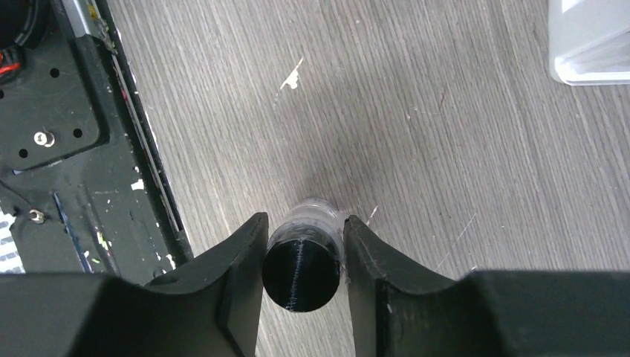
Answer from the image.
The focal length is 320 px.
distance camera the point at <622, 182>
No need to be exact.
Approx. 20 cm

Please report the distance between the lens and the point at <328, 191>. No need to be exact.
Approx. 21 cm

Work out how far the point at <390, 92> is from the camera's viewpoint. No need to be exact.
Approx. 20 cm

